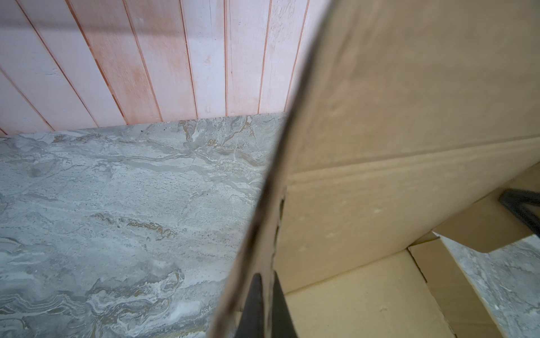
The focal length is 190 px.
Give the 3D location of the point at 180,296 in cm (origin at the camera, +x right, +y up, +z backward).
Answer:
(-10.5, -14.2, -23.6)

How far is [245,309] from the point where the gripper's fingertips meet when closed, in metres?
0.025

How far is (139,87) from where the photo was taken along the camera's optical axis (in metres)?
0.344

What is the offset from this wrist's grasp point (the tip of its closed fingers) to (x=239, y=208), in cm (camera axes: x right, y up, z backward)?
(-4.0, -0.1, -21.9)

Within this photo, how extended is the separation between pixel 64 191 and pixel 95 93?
0.529 feet

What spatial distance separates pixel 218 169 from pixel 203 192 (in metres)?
0.050

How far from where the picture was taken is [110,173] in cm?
31.5

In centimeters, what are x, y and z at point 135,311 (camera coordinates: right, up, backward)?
(-15.1, -15.1, -22.2)

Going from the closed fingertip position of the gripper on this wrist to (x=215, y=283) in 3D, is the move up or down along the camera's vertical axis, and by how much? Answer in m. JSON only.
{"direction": "down", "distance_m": 0.083}

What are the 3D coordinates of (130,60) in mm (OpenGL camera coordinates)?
(-220, 175, -312)

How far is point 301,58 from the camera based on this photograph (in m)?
0.396

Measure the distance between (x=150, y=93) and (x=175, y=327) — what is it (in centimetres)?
35.6

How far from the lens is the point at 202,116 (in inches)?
16.68

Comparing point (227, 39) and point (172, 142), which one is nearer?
point (227, 39)

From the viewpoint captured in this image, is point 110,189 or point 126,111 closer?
point 110,189

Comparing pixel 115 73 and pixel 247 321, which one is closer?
pixel 247 321

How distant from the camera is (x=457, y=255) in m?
0.323

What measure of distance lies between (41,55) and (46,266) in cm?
27.7

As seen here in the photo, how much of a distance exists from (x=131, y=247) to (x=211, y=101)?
0.287 metres

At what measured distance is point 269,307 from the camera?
71 mm

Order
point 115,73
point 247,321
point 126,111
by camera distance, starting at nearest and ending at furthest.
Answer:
point 247,321
point 115,73
point 126,111

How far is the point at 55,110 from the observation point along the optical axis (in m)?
0.330

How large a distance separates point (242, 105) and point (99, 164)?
286 mm

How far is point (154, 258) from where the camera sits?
255 millimetres

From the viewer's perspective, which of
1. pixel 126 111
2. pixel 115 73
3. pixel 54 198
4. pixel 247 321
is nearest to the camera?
pixel 247 321

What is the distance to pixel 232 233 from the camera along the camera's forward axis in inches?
11.35

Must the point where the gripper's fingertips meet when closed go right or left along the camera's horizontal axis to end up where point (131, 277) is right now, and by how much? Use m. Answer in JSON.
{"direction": "left", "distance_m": 0.168}
